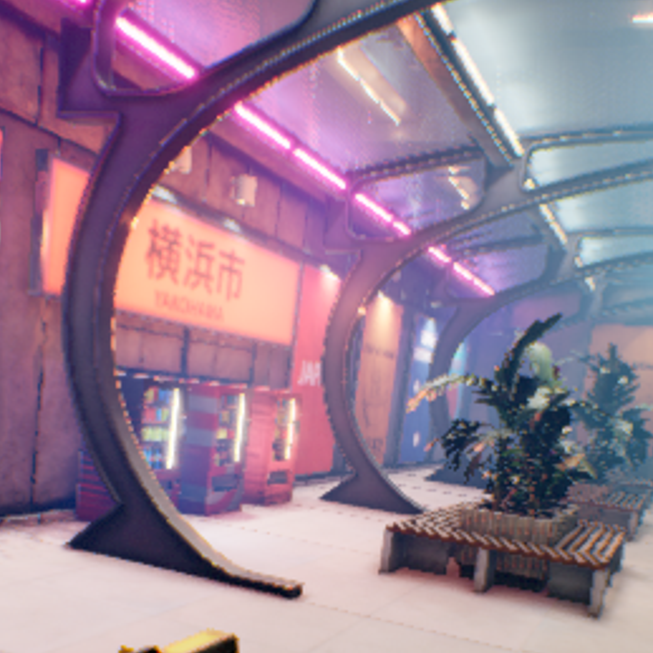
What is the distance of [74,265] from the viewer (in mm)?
9556

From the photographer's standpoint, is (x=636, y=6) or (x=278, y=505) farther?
(x=636, y=6)

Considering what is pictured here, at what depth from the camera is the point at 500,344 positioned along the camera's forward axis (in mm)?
30522

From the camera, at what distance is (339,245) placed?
52.9ft

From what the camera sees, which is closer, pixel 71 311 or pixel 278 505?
pixel 71 311

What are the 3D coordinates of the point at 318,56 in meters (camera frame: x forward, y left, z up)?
(8.75, 0.06, 2.56)

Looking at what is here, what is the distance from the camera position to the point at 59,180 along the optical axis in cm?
1031

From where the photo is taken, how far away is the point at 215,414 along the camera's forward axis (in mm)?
12288

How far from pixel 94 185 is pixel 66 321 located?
5.00 ft

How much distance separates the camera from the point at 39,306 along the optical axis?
34.3 ft

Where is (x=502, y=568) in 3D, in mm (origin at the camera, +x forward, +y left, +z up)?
(9695, -2228, -3060)

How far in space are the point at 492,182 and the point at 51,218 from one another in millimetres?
7994

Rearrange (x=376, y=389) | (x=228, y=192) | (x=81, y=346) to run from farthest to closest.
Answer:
(x=376, y=389), (x=228, y=192), (x=81, y=346)

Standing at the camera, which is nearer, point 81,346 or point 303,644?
point 303,644

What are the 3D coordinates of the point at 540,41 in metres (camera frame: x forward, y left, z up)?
(31.00, -7.65, 9.67)

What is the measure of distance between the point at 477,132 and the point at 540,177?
60.5ft

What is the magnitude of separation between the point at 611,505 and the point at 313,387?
21.7ft

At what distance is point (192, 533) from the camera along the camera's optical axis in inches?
343

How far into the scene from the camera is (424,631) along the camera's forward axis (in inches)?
288

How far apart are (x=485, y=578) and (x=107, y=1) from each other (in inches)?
301

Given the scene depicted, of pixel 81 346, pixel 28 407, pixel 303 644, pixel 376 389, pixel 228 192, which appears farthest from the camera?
pixel 376 389

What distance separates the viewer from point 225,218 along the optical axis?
46.9 ft

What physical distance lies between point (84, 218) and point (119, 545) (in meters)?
3.70
